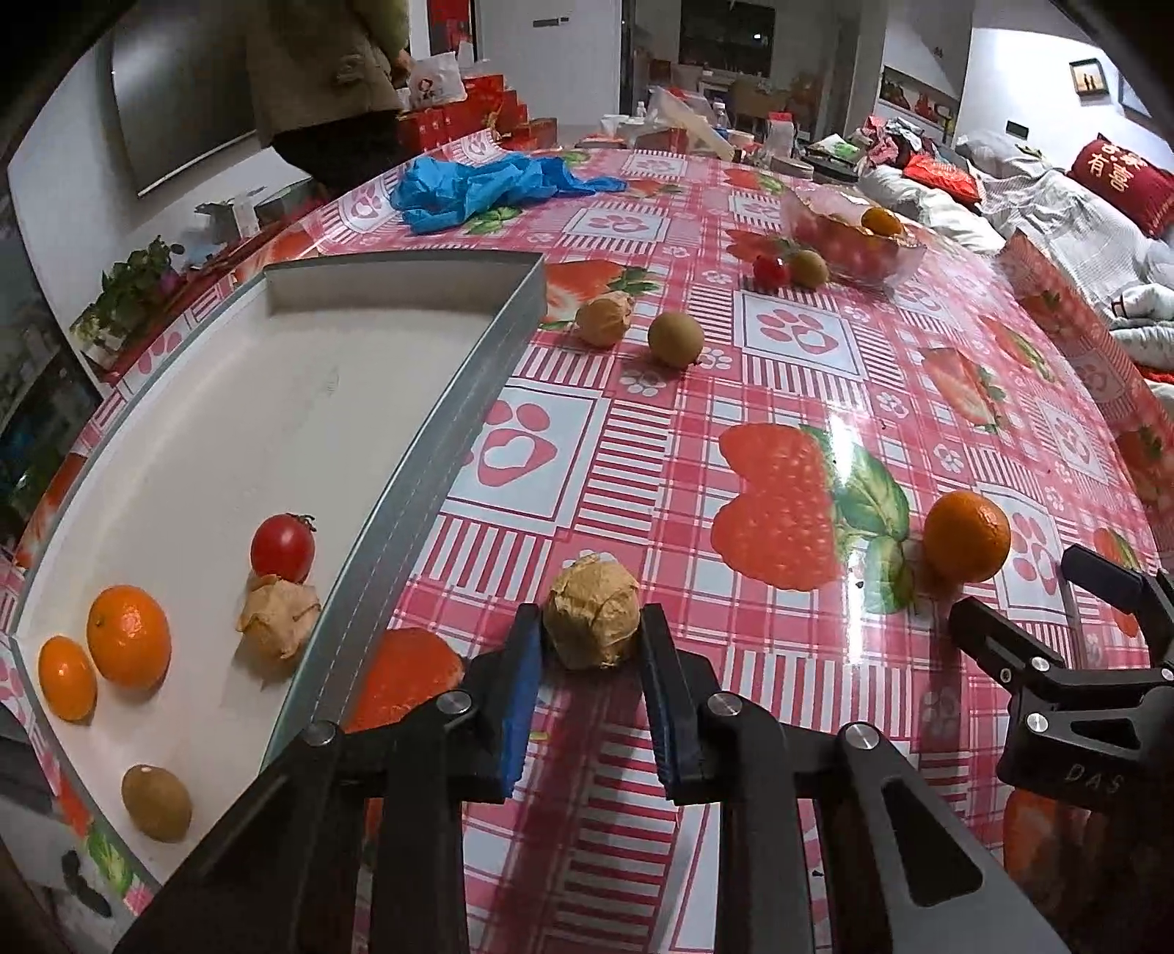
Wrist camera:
(1) If the brown paper-wrapped fruit near (592, 613) and the tomato near (282, 547) swapped places, which one would move rightward in the picture, the brown paper-wrapped fruit near (592, 613) or the tomato near (282, 547)?
Solution: The tomato.
(2) Which way, right or left, is the correct direction to pan the camera to centre the tomato near (282, 547)?
Solution: Left.
(3) After a pan to centre the wrapped fruit near (279, 617) that stops halfway, on which side of centre does the wrapped fruit near (279, 617) remain, right or left?
Solution: Left.
(4) With pixel columns counted from the left edge, is the wrapped fruit near (279, 617)'s column minus the centre column positive or negative?
Solution: Negative.
